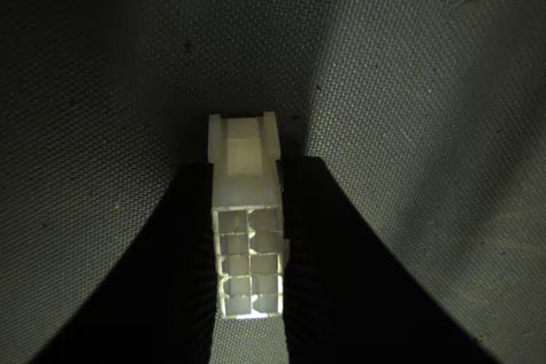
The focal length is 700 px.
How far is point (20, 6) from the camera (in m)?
0.112
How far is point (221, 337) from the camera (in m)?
0.160
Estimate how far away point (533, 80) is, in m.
0.138
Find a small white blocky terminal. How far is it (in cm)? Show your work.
Pixel: (243, 145)
Endpoints: (242, 118), (252, 318)
Size in the image = √((252 - 242)² + (318 - 118)²) = 200 px
Actual size ≈ 3.5 cm
Depth = focal length × actual size / size in the image = 700 × 3.5 / 200 = 12.2 cm
